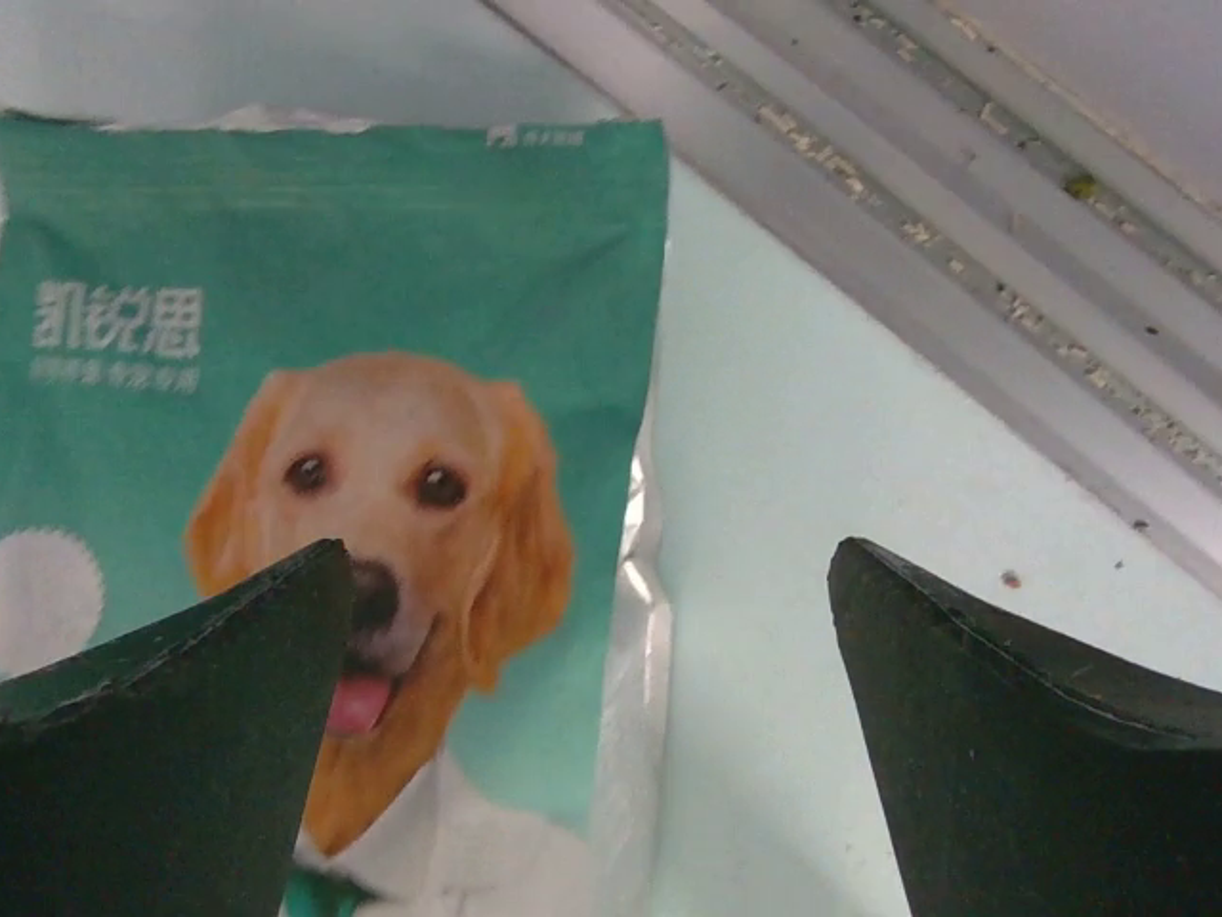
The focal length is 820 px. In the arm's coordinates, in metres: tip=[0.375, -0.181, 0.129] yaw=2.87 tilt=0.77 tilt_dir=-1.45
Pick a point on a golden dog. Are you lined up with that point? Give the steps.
Golden dog: pixel (392, 457)
Spot straight below the gripper: (718, 455)
Offset right in the image ≈ -0.072 m
Offset up in the image ≈ 0.006 m
Image right, in the arm's axes = (cos(yaw), sin(yaw)) = (cos(2.87), sin(2.87)) = (-0.963, 0.268)
Image up, in the arm's axes = (-sin(yaw), cos(yaw)) = (-0.268, -0.963)
Move = offset right × image right + offset up × image up = -0.072 × (-0.963, 0.268) + 0.006 × (-0.268, -0.963) = (0.068, -0.025) m
Goal = tip + move = (0.375, -0.181) + (0.068, -0.025) = (0.443, -0.206) m
Distance to move = √(0.068² + (-0.025)²) = 0.072 m
Lined up (within 0.02 m)? 0.072 ≥ 0.02, so no
